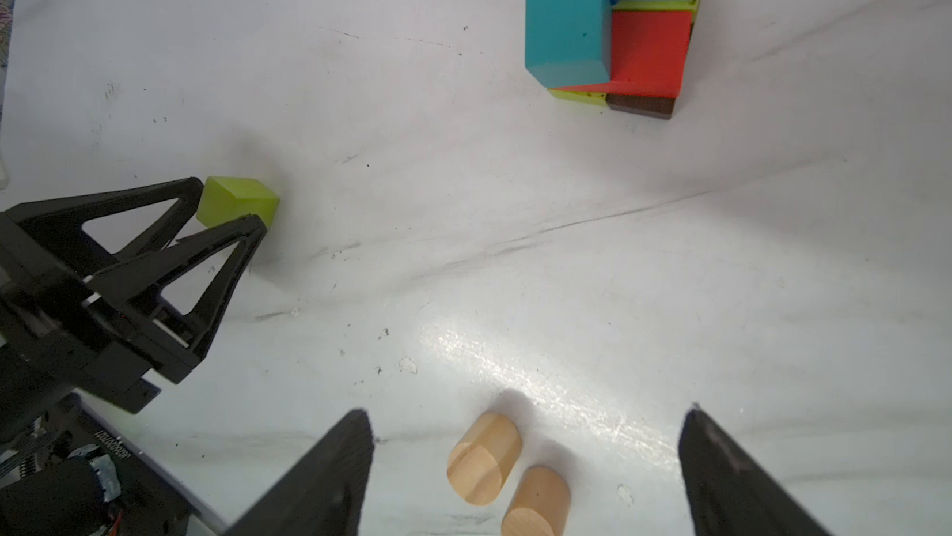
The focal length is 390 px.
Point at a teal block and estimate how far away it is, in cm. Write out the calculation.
Location: (565, 0)
Edges: (526, 28), (610, 28)
Apparent size = 610 - 526 = 84 px
Actual size ~ 3.1 cm
Distance = focal length * actual size / apparent size = 390 * 3.1 / 84 = 14.4 cm
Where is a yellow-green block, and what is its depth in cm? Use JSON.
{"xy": [235, 196], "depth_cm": 24.5}
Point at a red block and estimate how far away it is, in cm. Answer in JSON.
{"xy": [649, 36], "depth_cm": 15.9}
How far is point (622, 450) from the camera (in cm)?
19.8
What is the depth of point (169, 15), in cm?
30.5
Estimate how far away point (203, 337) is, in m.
0.22
